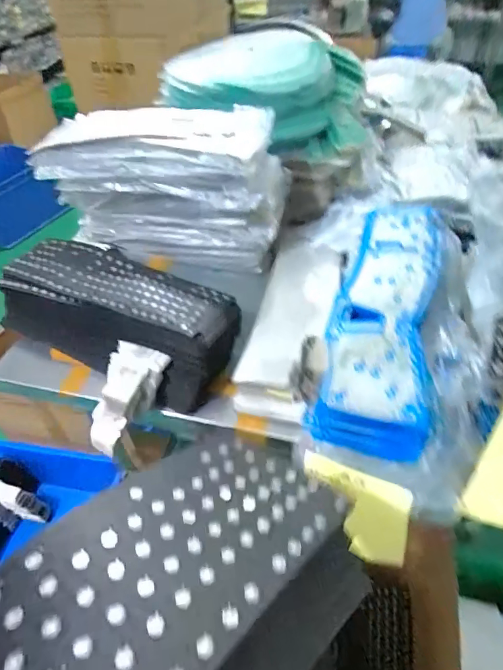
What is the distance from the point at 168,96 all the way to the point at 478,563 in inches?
50.53

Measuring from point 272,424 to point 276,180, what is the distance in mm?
507

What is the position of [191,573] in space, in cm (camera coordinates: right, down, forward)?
(-3.4, 13.5, 24.4)

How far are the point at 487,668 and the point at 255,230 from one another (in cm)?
102.7

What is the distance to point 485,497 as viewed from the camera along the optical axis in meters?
0.51

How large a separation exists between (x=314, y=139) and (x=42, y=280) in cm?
71.3

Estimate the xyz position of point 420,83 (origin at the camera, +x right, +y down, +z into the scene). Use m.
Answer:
(0.735, -1.093, 1.873)

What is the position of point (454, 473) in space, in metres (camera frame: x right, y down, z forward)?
(0.248, 0.169, 0.525)

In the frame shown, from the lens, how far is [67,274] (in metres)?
0.78

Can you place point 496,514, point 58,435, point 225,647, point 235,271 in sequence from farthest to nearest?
point 58,435
point 235,271
point 496,514
point 225,647

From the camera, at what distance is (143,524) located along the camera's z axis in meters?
0.27

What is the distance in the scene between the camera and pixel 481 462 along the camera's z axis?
494mm

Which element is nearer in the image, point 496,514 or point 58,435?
point 496,514

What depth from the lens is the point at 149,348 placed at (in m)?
0.69

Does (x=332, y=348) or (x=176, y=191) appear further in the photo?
(x=176, y=191)

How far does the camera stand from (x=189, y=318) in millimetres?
688

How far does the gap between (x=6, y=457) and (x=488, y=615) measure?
135.7cm

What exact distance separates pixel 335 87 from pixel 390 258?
2.041 feet

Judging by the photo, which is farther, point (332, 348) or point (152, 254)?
point (152, 254)

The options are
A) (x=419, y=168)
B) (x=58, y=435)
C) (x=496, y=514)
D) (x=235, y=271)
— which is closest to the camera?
(x=496, y=514)

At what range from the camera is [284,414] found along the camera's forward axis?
0.66 meters

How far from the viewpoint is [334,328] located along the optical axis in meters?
0.57

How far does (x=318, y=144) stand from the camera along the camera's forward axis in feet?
3.52
